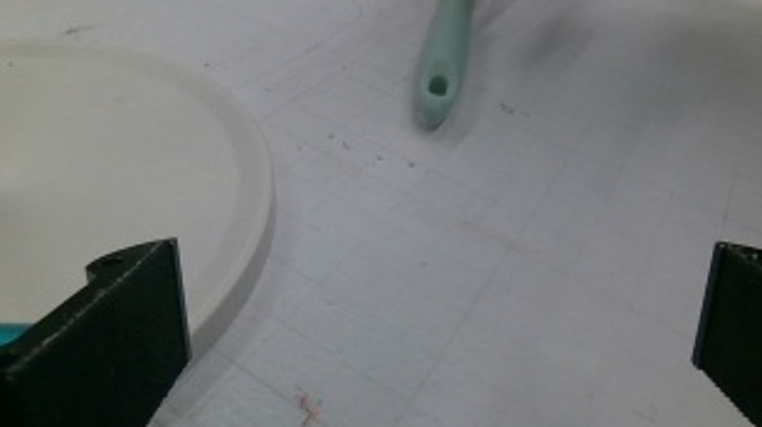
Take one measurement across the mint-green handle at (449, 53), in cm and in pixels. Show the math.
Actual span ≈ 2.3 cm
Opposite edges: (426, 48), (466, 58)
Apparent span = √((466 − 426)² + (58 − 48)²) = 41 px
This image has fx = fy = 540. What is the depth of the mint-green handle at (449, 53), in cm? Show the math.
Distance from the camera = focal length × actual span / apparent span = 540 × 2.3 / 41 = 30.3 cm
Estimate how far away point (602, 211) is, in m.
0.234
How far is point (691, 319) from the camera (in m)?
0.194
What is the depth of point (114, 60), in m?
0.251
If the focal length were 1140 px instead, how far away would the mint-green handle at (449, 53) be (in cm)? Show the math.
Distance from the camera = focal length × actual span / apparent span = 1140 × 2.3 / 41 = 64.0 cm
